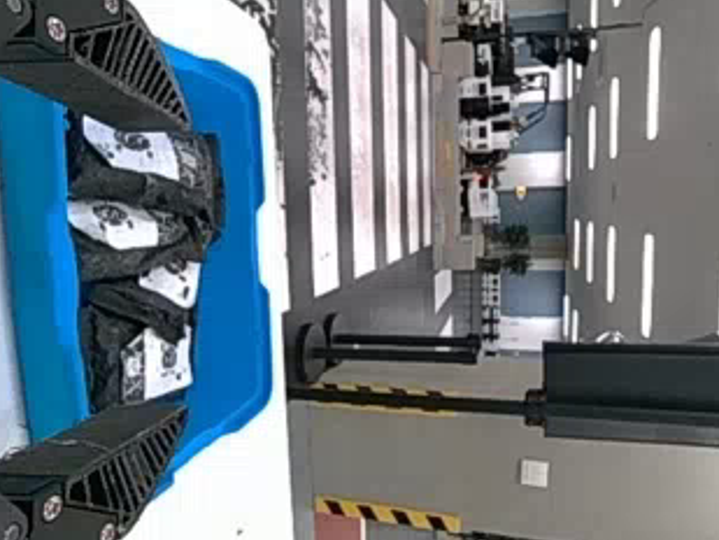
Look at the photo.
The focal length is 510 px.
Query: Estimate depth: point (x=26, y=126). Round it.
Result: 11 in
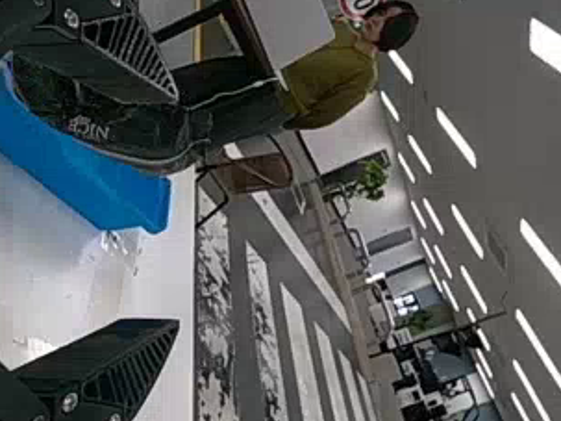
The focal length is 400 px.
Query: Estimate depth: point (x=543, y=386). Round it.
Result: 238 in
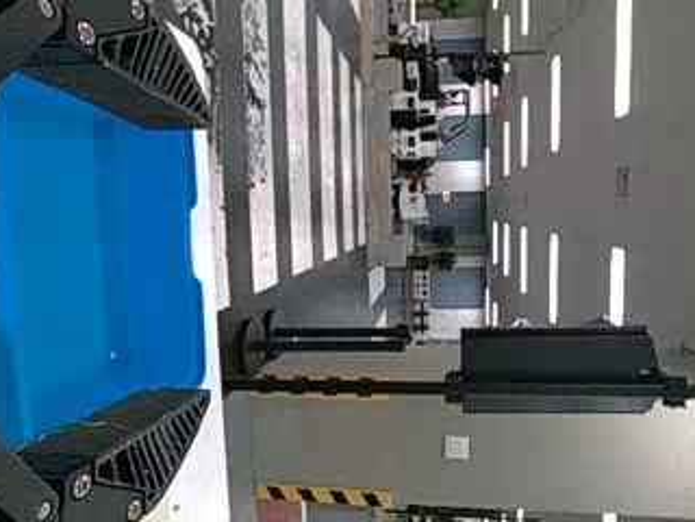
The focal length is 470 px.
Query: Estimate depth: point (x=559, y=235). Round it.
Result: 233 in
